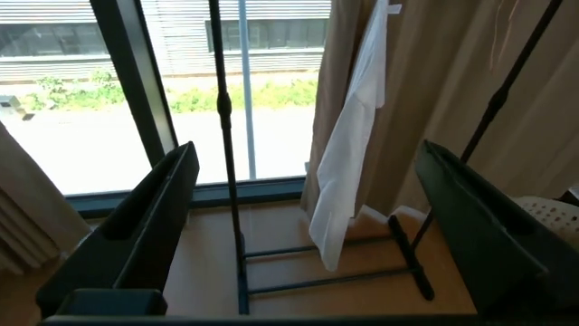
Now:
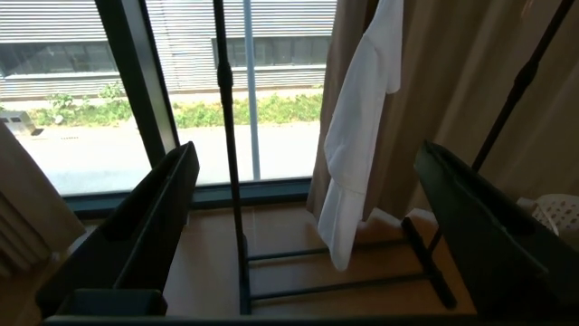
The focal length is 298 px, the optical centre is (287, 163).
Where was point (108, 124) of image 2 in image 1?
[100, 109]
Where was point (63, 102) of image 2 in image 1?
[53, 86]
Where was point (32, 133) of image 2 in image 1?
[23, 118]
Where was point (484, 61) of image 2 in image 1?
[471, 64]
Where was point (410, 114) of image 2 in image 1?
[399, 112]
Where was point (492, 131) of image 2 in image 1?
[472, 137]
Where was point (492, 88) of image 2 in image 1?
[477, 90]
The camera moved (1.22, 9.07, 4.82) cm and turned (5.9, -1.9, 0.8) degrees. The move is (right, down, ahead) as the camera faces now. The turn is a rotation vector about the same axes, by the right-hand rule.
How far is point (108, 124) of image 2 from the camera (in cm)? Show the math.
Same point in image 1: (100, 109)
Lens distortion: small
With the camera's turn undone = (100, 109) rotated by (-5.9, 1.9, -0.8) degrees = (115, 143)
Parallax in y = 143 - 124 = 19 px
Pixels from centre = 143 - 163 = -20 px
Depth = (focal length × move down - pixels from centre × move ahead) / parallax = (298 × 9.07 - (-20) × 4.82) / 19 = (2702.86 - (-96.4)) / 19 = 2799.26 / 19 = 147.3 cm
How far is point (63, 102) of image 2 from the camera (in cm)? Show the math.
Same point in image 1: (53, 86)
Lens distortion: small
With the camera's turn undone = (53, 86) rotated by (-5.9, 1.9, -0.8) degrees = (72, 123)
Parallax in y = 123 - 102 = 21 px
Pixels from centre = 123 - 163 = -40 px
Depth = (focal length × move down - pixels from centre × move ahead) / parallax = (298 × 9.07 - (-40) × 4.82) / 21 = (2702.86 - (-192.8)) / 21 = 2895.66 / 21 = 137.9 cm
